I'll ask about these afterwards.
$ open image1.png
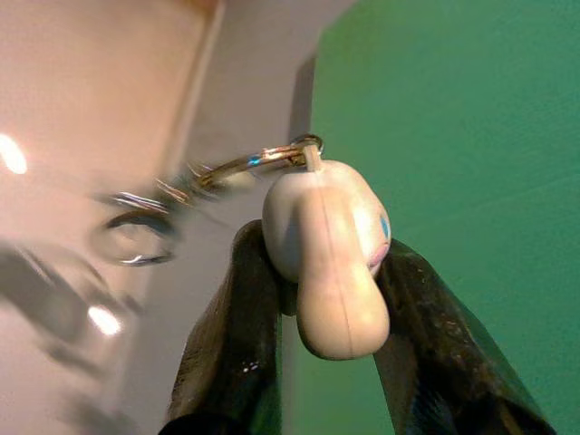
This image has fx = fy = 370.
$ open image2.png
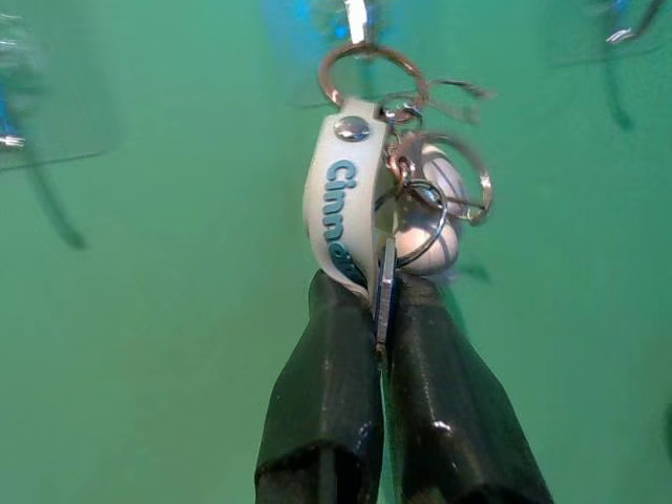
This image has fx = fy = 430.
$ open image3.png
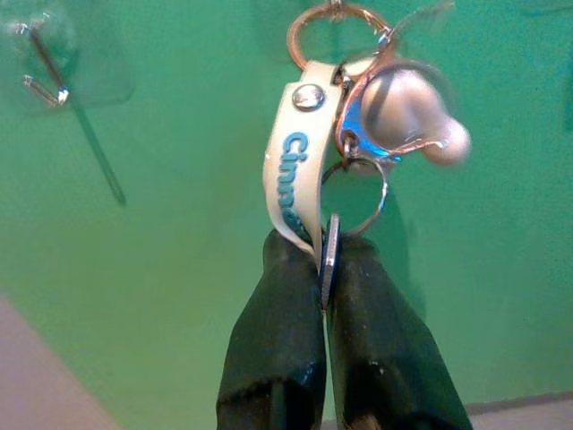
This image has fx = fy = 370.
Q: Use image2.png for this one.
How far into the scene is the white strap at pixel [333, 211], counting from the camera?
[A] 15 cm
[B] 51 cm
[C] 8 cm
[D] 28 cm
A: C
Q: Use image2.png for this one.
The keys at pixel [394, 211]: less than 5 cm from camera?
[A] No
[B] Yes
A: A
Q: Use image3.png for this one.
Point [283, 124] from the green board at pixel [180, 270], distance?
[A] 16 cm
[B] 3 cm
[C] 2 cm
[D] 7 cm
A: A
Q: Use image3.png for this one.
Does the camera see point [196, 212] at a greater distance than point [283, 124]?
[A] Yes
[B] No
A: A
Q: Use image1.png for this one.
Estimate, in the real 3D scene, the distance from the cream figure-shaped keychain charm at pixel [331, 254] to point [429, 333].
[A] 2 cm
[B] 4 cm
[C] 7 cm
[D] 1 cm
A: A
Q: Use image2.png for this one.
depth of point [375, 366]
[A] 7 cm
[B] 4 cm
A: A
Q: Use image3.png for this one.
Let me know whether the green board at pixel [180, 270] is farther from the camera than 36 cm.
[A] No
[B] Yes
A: A
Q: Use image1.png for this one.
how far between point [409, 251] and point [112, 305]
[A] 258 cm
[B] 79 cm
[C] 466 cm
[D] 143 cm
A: B
